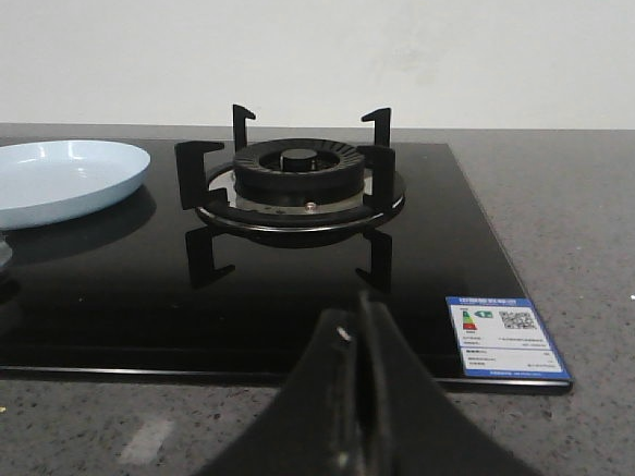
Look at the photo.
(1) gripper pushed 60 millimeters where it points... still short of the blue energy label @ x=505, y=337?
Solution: yep
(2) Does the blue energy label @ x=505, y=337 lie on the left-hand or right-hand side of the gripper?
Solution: right
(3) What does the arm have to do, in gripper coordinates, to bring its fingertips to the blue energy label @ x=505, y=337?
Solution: right by 75 millimeters, down by 83 millimeters, forward by 126 millimeters
